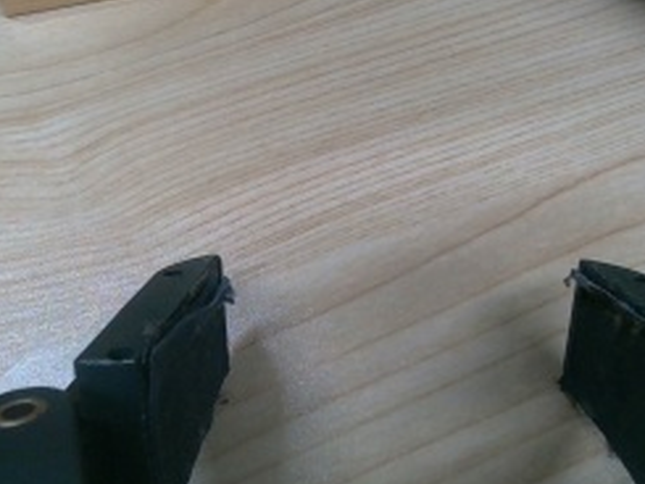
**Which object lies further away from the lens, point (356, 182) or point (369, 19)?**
Point (369, 19).

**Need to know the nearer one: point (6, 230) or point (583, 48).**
Point (6, 230).

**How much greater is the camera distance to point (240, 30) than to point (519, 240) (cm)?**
3.8 cm.

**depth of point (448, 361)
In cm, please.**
10.7 cm.

